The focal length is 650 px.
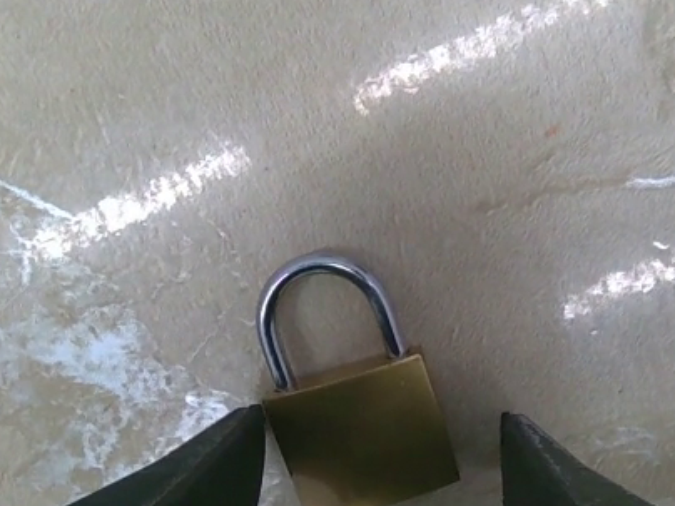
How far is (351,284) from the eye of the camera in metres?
0.145

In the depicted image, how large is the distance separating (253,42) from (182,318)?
0.062m

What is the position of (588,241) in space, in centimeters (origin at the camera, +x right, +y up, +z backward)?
(5.4, 0.3, -13.5)

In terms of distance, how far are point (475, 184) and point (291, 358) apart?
0.057 metres

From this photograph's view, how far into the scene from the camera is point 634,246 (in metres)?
0.134

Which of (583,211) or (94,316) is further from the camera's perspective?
(94,316)

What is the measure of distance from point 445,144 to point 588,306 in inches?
1.86

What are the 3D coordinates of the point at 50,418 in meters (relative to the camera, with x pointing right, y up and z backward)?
(-0.069, -0.040, -0.163)

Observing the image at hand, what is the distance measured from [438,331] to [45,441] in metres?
0.100

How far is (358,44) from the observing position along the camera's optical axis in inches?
5.38

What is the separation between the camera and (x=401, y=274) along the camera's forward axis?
0.143 meters

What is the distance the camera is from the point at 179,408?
15.7 centimetres

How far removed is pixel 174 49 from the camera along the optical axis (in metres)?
0.143

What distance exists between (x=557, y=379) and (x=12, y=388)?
0.424 ft

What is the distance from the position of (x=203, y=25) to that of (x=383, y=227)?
55 mm

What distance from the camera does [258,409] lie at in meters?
0.144

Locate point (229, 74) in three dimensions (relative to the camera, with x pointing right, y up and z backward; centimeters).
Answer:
(-2.2, 3.7, -14.2)

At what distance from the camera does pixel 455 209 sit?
0.139 meters

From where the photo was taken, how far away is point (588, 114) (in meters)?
0.131
